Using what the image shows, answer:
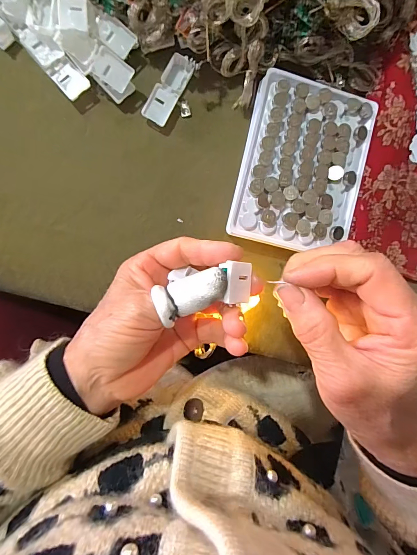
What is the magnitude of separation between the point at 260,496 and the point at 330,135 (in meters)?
0.254

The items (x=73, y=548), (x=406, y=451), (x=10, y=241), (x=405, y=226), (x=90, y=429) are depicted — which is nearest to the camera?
(x=73, y=548)

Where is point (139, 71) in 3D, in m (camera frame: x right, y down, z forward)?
(-0.055, -0.163, 0.251)

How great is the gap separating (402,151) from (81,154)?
26.5cm

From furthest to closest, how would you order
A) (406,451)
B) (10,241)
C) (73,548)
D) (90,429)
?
1. (10,241)
2. (90,429)
3. (406,451)
4. (73,548)

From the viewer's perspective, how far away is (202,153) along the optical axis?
0.263m

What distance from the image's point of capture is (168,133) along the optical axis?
258 millimetres

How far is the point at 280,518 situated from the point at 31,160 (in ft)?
0.969

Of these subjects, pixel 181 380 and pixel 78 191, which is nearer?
pixel 78 191

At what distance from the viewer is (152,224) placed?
0.855 feet

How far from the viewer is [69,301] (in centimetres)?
25.7

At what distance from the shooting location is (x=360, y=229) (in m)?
0.277

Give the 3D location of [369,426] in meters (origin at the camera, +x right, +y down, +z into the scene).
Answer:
(0.083, 0.076, 0.176)

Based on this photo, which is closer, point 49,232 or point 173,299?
point 173,299

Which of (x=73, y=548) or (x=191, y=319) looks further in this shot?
(x=191, y=319)

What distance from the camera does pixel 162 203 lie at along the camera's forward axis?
0.856 feet

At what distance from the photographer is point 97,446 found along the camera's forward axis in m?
0.281

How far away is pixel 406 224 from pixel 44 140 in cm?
30.7

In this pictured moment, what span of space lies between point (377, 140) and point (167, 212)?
186 mm

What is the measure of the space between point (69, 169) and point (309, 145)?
18.6 centimetres

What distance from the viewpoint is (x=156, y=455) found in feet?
0.730

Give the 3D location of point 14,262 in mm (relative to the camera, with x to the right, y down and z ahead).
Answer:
(-149, -12, 249)

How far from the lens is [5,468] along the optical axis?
214mm
